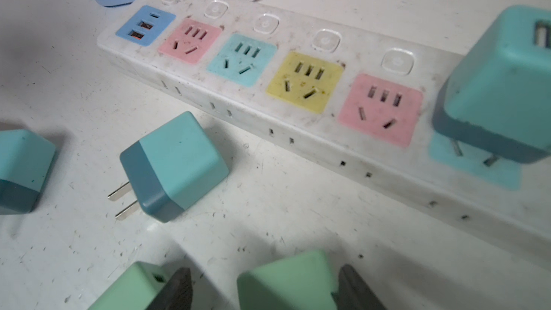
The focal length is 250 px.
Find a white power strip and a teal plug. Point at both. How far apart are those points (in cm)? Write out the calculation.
White power strip: at (545, 209), depth ≈ 9.7 cm
Teal plug: at (533, 90), depth ≈ 8.2 cm
Gap across the image ≈ 4.6 cm
Depth gap = 9.7 - 8.2 = 1.5 cm
Distance = √(gap across the image² + depth gap²) = √(4.6² + 1.5²) = 4.8 cm
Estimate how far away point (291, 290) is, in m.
0.10
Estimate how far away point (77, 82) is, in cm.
21.0
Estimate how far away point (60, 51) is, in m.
0.23
